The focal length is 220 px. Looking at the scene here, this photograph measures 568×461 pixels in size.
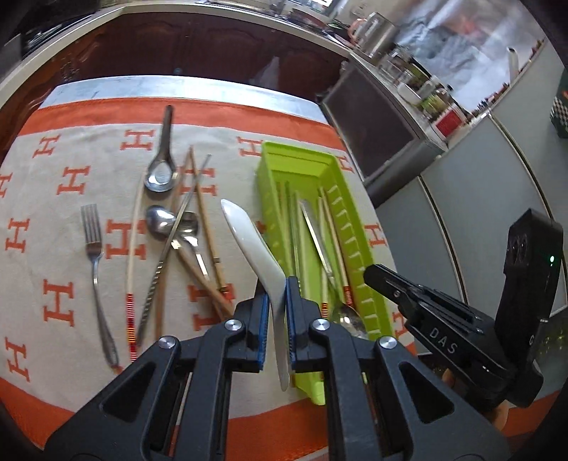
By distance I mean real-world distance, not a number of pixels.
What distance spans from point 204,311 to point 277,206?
12.7 cm

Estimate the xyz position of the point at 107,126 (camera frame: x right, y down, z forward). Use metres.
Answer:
(-0.257, -0.146, 0.230)

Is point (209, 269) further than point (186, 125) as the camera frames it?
No

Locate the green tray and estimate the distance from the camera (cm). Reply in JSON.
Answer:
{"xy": [302, 156], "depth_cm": 30.0}

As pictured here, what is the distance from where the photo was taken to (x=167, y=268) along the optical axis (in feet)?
0.634

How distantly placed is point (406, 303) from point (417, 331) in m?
0.027

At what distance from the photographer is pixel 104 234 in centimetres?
17.6

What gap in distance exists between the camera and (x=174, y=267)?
197 millimetres

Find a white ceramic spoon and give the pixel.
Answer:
(256,245)

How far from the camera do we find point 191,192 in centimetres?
24.3

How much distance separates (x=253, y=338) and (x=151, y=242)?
0.573 feet

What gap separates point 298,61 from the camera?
0.830 m

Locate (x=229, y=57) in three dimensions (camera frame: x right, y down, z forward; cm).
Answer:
(-21.6, -73.9, 75.3)

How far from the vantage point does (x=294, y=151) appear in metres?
0.289

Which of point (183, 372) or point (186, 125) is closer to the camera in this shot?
point (183, 372)

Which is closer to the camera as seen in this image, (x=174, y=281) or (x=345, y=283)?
(x=174, y=281)

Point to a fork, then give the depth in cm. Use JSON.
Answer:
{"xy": [93, 241], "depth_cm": 16.6}

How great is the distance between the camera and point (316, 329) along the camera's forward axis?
7.5cm

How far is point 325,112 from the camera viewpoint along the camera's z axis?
99.6 cm

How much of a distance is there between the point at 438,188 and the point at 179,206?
66.8 cm
